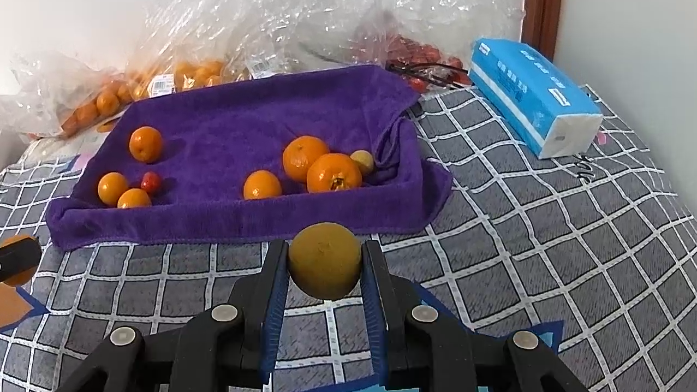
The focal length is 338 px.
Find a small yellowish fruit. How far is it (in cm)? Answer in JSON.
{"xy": [362, 160], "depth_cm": 28.2}
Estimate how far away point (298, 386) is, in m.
0.163
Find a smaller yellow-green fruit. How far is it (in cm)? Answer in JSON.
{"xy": [325, 261], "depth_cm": 10.5}
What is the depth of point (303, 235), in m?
0.113
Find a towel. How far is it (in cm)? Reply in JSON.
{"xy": [236, 120], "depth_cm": 38.7}
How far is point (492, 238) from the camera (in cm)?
21.7
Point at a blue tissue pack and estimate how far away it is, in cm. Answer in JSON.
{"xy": [530, 99], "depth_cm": 27.6}
